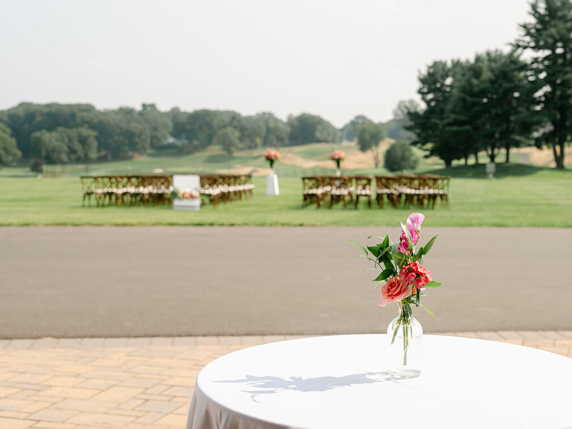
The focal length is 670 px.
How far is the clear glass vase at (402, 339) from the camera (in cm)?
233.6
